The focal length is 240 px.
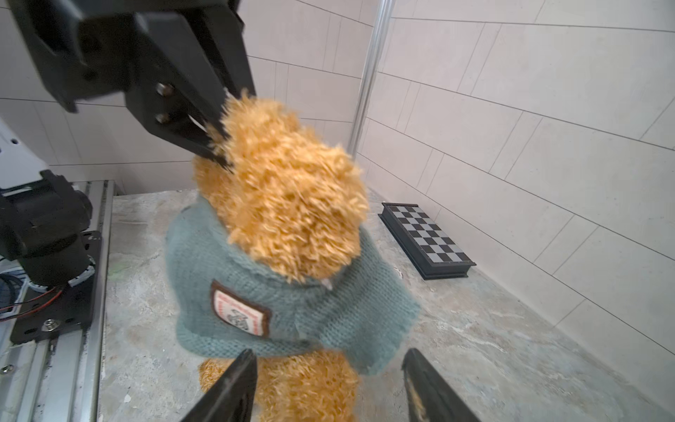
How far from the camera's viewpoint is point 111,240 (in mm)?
445

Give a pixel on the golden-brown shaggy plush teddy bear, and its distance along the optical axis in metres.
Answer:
[289,197], 0.087 metres

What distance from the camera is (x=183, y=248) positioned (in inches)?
4.71

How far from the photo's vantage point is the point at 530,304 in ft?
1.756

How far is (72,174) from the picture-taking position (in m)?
0.547

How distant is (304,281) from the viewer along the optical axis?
9.3 centimetres

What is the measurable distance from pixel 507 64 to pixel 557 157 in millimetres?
211

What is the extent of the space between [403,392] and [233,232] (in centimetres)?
34.6

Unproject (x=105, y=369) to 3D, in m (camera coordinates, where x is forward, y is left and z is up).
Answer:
(0.288, 0.267, -0.161)

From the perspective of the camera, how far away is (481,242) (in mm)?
602

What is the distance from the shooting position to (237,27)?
0.122 m

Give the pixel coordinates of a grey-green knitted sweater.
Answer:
(329, 310)

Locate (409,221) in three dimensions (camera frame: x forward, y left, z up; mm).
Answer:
(630, -222, 13)

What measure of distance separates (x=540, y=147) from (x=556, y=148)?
24 millimetres

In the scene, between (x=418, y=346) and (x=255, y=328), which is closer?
(x=255, y=328)

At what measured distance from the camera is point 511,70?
1.646 ft

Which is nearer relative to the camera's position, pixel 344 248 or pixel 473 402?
pixel 344 248

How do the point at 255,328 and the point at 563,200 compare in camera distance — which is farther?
the point at 563,200

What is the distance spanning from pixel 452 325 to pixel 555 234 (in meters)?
0.287
